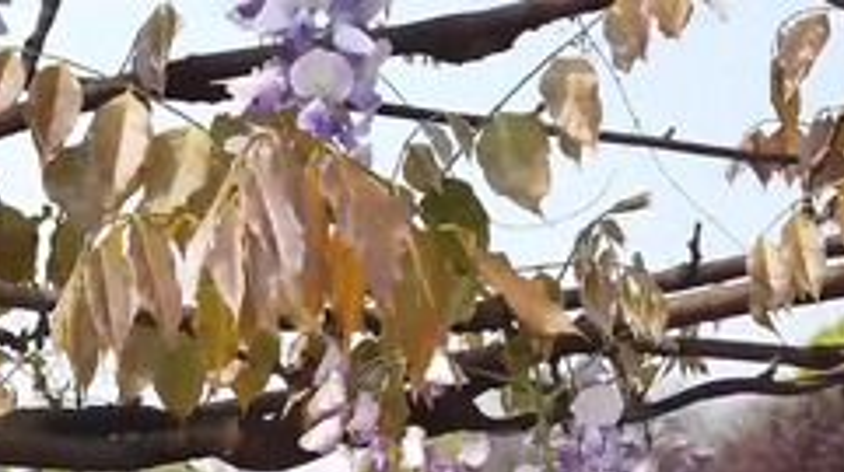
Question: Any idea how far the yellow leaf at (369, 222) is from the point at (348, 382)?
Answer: Roughly 16.8 cm.

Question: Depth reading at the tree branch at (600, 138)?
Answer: Close to 135.1 cm.

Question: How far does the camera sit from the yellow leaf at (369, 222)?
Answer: Its depth is about 97.0 cm.

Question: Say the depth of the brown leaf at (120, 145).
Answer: 106.3 cm from the camera.

